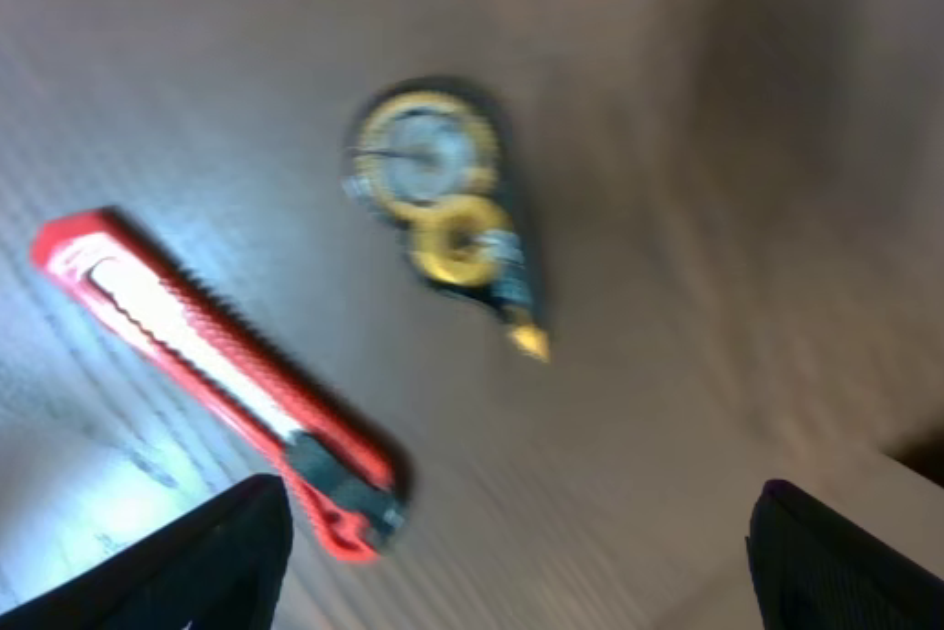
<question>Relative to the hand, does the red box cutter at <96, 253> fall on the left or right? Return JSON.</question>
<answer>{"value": "left"}</answer>
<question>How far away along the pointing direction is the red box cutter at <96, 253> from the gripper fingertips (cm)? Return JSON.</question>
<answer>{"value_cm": 9.6}</answer>
